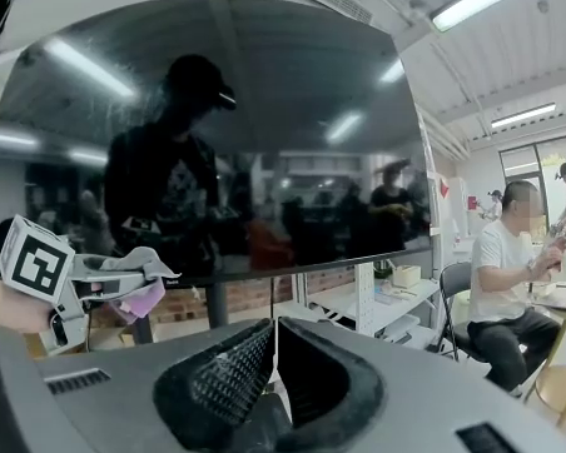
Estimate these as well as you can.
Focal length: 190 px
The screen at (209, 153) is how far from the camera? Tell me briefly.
The range from the camera to the screen at (209, 153) is 30.9 centimeters.
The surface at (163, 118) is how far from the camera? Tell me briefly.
The range from the camera to the surface at (163, 118) is 28.3 centimeters.
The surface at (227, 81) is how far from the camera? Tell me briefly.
The range from the camera to the surface at (227, 81) is 30.9 centimeters.
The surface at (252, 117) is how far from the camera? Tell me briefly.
The range from the camera to the surface at (252, 117) is 32.6 centimeters.
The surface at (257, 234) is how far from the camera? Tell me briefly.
The range from the camera to the surface at (257, 234) is 33.4 centimeters.
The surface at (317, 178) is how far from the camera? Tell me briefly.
The range from the camera to the surface at (317, 178) is 36.2 centimeters.
